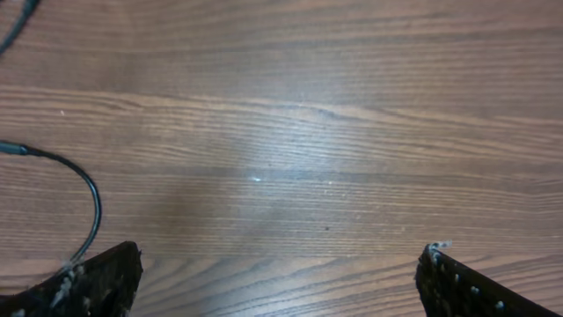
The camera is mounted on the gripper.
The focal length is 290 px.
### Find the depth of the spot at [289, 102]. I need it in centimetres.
30.3

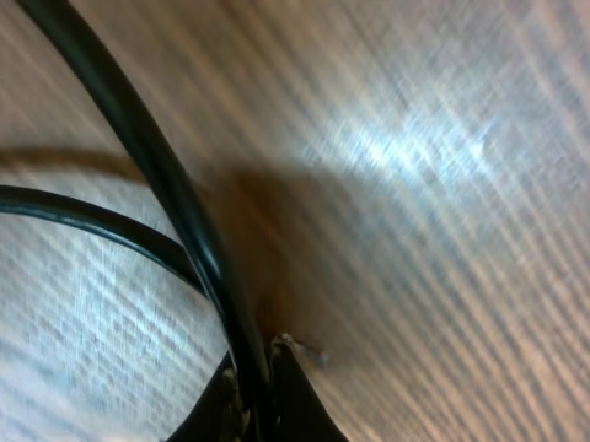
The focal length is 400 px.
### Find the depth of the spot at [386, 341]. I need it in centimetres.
9.6

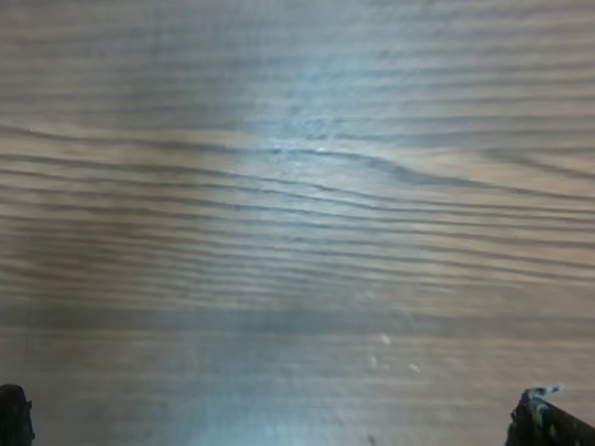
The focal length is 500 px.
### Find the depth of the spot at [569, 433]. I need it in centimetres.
7.8

